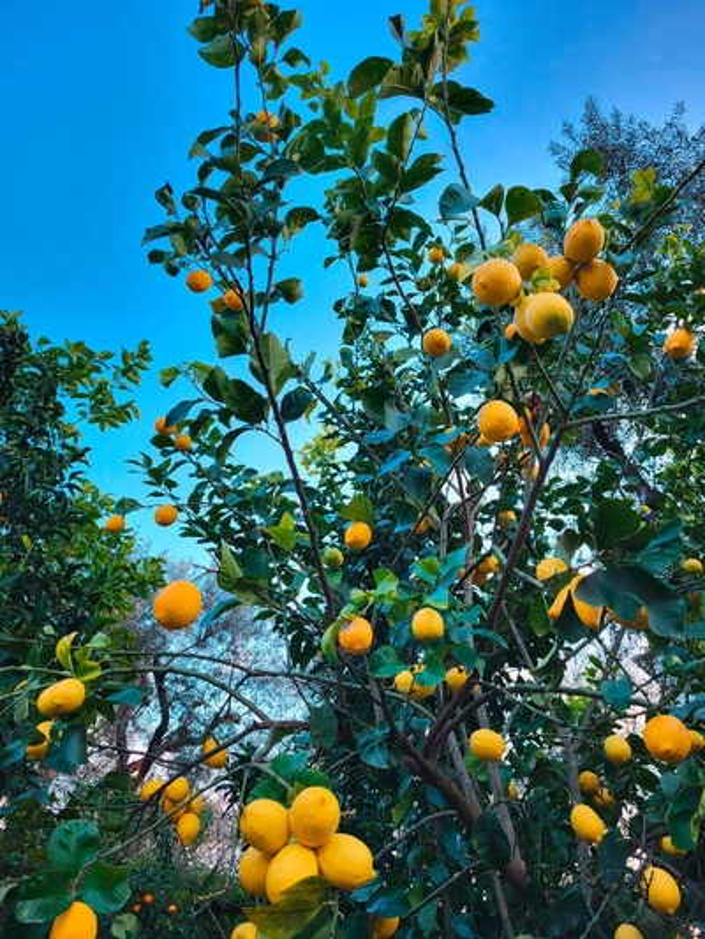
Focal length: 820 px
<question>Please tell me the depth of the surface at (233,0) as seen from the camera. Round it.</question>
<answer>1.33 meters.</answer>
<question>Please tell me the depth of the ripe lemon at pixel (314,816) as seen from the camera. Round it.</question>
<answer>0.98 meters.</answer>
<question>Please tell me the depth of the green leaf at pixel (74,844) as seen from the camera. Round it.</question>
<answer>1.03 meters.</answer>
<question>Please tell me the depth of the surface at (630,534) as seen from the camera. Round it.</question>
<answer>1.13 meters.</answer>
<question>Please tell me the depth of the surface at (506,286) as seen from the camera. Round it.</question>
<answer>1.14 meters.</answer>
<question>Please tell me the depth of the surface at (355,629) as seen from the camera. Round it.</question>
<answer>1.23 meters.</answer>
